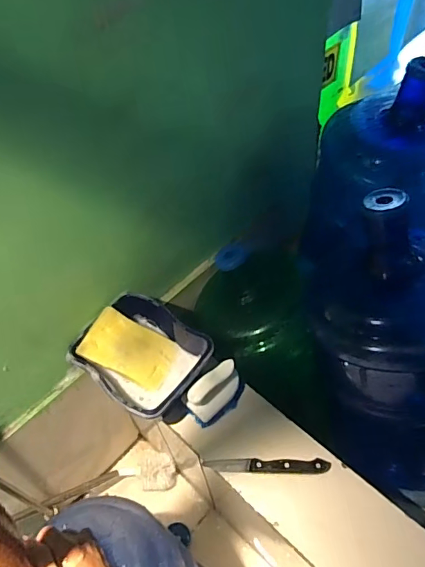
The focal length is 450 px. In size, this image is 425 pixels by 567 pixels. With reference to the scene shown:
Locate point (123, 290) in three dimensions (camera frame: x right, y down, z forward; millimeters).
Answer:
(-160, 13, 806)

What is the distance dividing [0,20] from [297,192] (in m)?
0.69

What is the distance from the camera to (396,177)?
0.79 metres

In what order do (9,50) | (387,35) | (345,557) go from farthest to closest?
(387,35)
(345,557)
(9,50)

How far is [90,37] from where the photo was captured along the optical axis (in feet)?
1.72

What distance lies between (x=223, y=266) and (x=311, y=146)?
1.261 ft

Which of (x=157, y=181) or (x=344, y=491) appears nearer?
(x=344, y=491)

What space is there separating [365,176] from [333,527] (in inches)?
22.08

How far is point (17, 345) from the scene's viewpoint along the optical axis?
0.68m

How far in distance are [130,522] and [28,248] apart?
403 millimetres

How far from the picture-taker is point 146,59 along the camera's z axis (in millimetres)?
599

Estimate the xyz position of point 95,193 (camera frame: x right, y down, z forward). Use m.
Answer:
(-0.178, -0.137, 0.676)

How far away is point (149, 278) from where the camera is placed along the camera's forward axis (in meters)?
0.85

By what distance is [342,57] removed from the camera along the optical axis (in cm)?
123.7

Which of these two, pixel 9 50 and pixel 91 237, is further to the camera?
pixel 91 237

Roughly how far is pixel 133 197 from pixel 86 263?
5.26 inches

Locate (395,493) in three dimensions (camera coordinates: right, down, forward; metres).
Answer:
(0.316, 0.361, 0.771)

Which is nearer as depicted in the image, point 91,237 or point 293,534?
point 293,534

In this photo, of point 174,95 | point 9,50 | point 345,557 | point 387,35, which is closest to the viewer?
point 9,50

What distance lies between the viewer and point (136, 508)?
2.123 ft

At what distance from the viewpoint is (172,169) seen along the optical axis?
2.539ft

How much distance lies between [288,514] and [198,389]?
213mm

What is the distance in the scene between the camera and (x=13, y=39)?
0.47 metres
